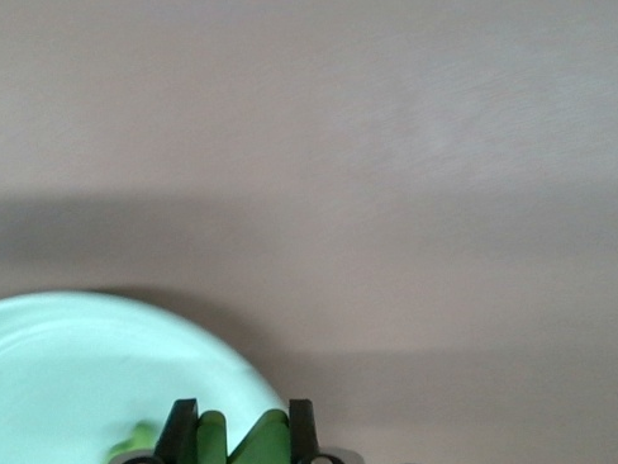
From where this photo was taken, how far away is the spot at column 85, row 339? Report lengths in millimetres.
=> Around 197 mm.
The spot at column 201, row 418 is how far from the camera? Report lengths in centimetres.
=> Around 15.0 cm.
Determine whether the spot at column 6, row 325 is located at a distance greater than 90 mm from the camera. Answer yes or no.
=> Yes.
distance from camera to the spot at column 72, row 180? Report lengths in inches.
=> Around 8.0 in.
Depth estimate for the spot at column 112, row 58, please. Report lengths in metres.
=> Around 0.198 m.
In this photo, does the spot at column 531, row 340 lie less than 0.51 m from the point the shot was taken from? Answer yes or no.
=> Yes.
